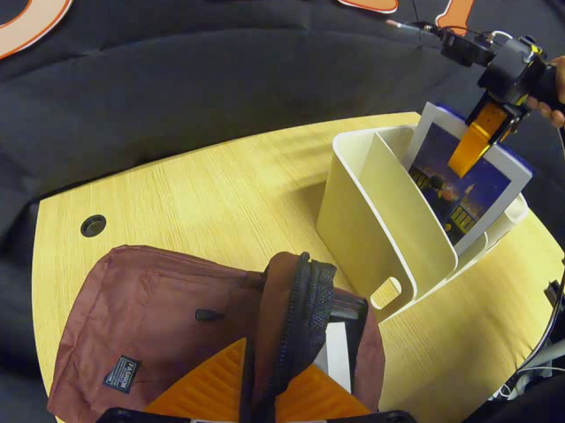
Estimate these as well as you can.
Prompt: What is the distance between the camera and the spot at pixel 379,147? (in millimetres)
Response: 401

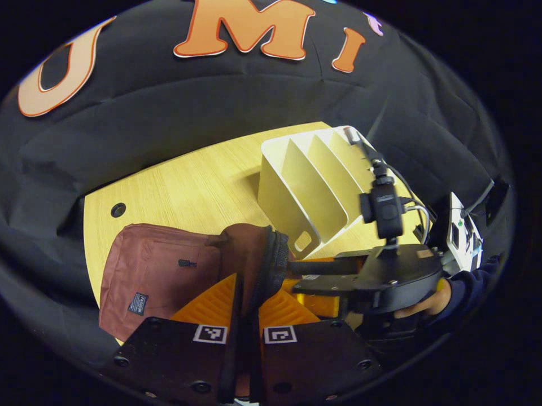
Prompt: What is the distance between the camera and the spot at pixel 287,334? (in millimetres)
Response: 62

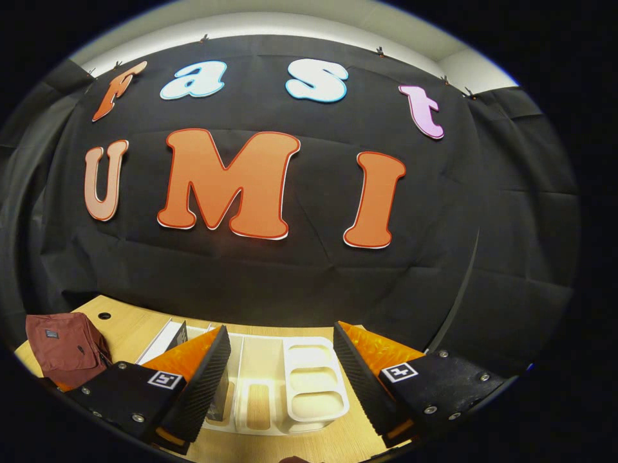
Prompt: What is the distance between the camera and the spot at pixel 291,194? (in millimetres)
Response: 489

